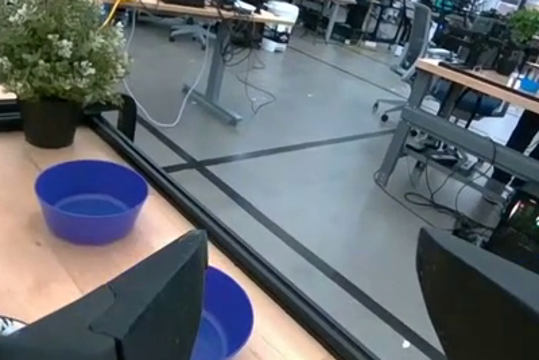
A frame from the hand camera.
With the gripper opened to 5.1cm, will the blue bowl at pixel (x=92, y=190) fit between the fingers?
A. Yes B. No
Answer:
B. No
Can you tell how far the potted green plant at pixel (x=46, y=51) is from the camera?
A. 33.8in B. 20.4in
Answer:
B. 20.4in
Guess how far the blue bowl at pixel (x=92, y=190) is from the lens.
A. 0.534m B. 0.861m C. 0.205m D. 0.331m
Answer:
A. 0.534m
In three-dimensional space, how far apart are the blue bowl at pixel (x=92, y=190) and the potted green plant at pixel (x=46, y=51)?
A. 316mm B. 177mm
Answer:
B. 177mm
